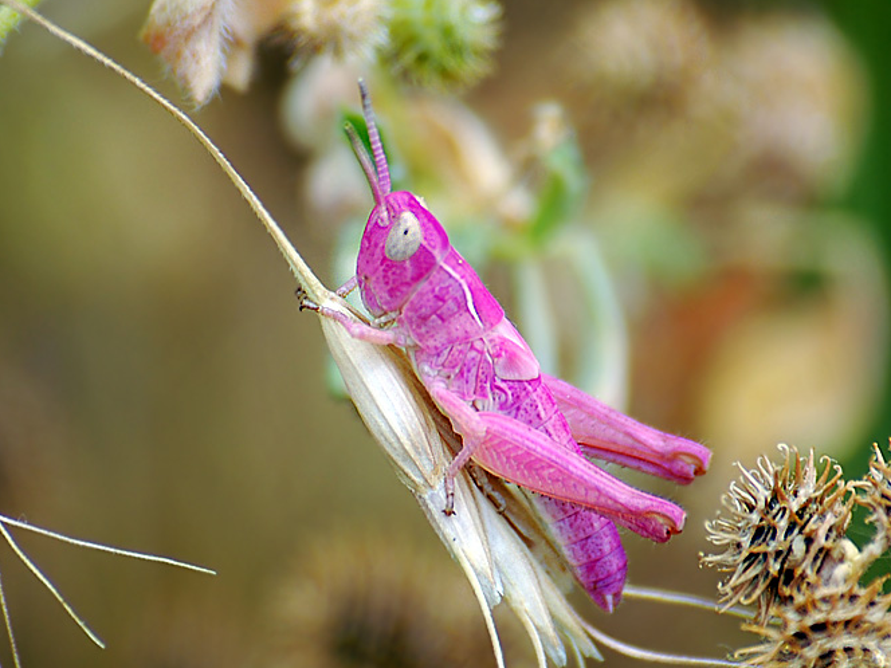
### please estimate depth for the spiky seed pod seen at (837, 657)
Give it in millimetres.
37

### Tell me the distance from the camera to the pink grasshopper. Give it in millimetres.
44

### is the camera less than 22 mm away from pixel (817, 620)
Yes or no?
No.

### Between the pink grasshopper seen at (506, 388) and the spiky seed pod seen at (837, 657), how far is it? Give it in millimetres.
15

